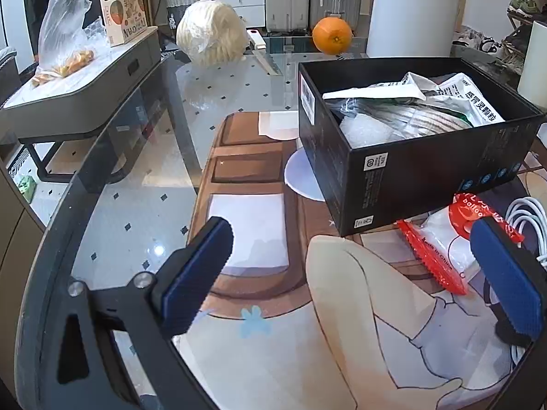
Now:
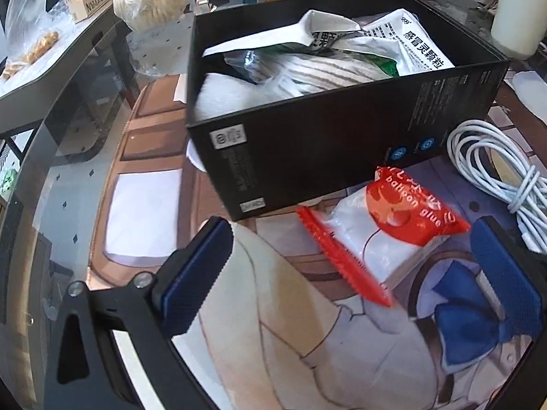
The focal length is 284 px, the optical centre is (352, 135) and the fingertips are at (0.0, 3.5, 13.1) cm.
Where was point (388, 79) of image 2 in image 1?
[475, 127]
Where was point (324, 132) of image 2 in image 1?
[430, 164]
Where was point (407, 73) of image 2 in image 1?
[479, 124]
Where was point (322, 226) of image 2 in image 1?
[422, 235]
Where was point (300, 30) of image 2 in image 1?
[415, 87]
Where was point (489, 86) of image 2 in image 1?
[529, 135]
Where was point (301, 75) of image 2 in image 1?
[420, 122]
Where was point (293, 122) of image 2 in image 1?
[416, 155]
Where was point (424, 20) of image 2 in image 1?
[477, 82]
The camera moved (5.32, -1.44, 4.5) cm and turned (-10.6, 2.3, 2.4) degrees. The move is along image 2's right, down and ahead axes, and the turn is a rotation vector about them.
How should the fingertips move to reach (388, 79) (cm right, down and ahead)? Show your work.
Match in image 1: (475, 127)
Lens distortion: too large to triangulate
Depth by eye: about 11.9 cm
Right of the camera = (x - centre x) * depth / focal length = (388 - 352) * 11.9 / 284 = 1.5 cm
Down from the camera = (y - centre y) * depth / focal length = (79 - 135) * 11.9 / 284 = -2.3 cm
Offset = (right, down, depth) - fingertips = (1.5, -2.3, 11.9) - (0.0, 3.5, 13.1) = (1.5, -5.8, -1.2) cm
Between the fingers? no
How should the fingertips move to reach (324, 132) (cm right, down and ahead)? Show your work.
Match in image 1: (430, 164)
Lens distortion: small
Without the rotation = (430, 164) rotated by (10.6, -2.3, -2.4) degrees = (418, 108)
Shift in x = 418 - 324 = 94 px
Pixels from centre = 418 - 352 = 66 px
Depth = (focal length * move right - pixels from centre * move ahead) / shift = (284 * 5.32 - 66 * 4.5) / 94 = (1510.88 - 297) / 94 = 1213.88 / 94 = 12.9 cm
Right of the camera = (x - centre x) * depth / focal length = (324 - 352) * 12.9 / 284 = -1.3 cm
Down from the camera = (y - centre y) * depth / focal length = (132 - 135) * 12.9 / 284 = -0.1 cm
Offset = (right, down, depth) - fingertips = (-1.3, -0.1, 12.9) - (0.0, 3.5, 13.1) = (-1.3, -3.6, -0.2) cm
Between the fingers? no
